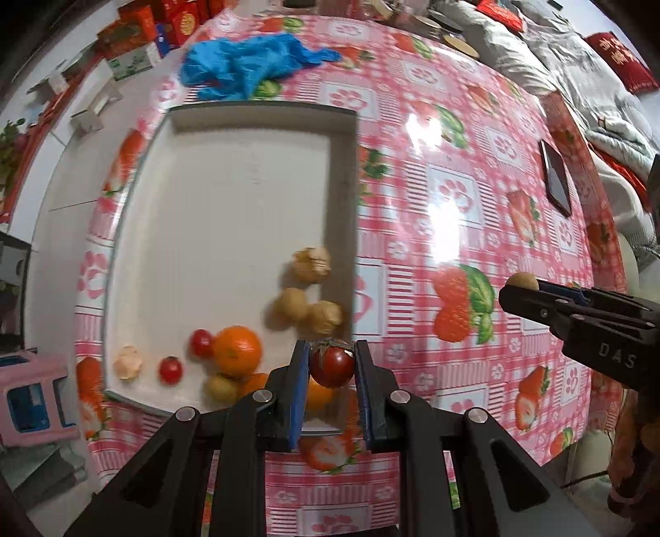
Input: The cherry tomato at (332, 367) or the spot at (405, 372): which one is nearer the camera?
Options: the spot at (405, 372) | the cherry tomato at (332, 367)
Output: the cherry tomato at (332, 367)
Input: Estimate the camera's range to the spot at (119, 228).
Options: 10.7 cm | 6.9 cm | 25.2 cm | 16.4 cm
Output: 16.4 cm
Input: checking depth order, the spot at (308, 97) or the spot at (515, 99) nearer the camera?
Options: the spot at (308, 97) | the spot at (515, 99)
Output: the spot at (308, 97)
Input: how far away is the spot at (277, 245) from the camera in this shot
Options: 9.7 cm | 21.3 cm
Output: 21.3 cm
